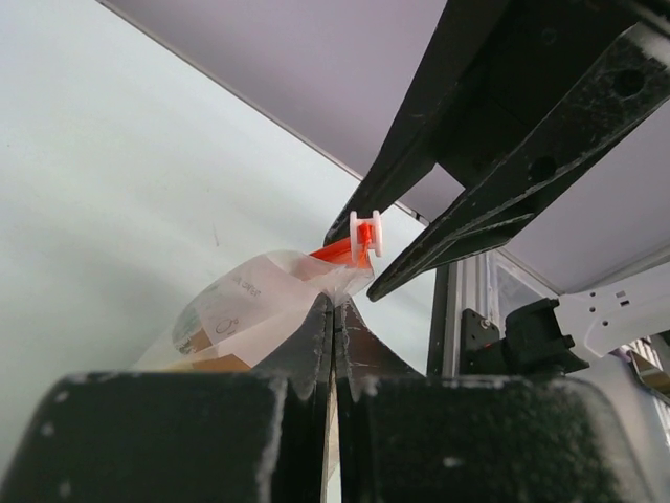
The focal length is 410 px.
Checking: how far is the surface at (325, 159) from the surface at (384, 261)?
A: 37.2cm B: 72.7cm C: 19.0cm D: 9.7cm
C
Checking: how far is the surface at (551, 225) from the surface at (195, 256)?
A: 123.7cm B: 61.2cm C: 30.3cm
B
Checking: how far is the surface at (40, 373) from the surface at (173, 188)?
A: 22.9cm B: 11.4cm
A
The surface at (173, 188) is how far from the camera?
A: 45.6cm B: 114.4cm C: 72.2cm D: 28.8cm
A
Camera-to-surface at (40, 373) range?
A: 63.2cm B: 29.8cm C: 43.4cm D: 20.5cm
B
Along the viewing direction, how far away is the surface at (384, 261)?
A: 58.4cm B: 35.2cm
A
